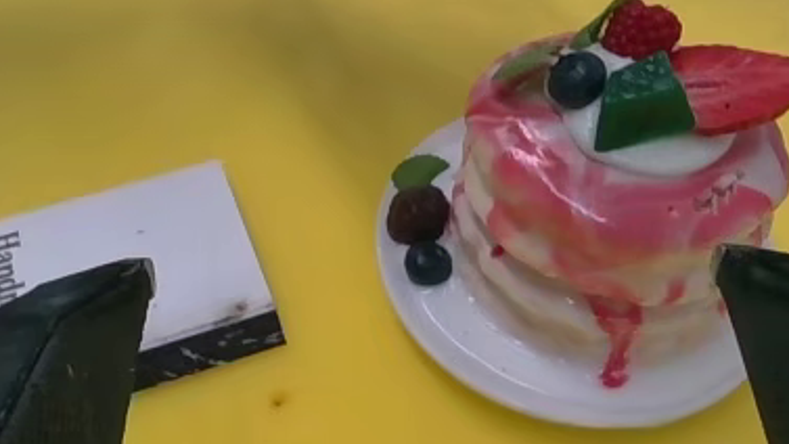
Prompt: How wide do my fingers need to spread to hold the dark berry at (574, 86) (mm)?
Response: 14 mm.

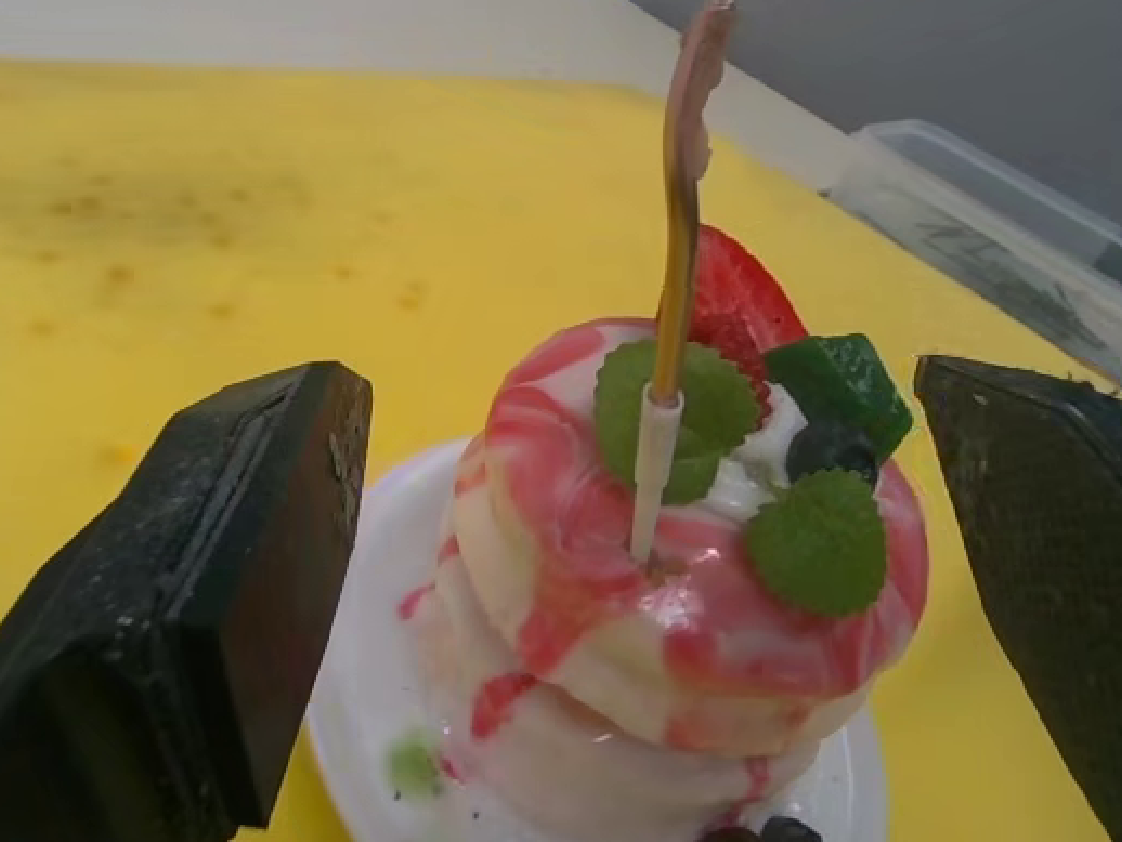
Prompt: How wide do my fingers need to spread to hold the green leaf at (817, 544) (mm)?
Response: 17 mm.

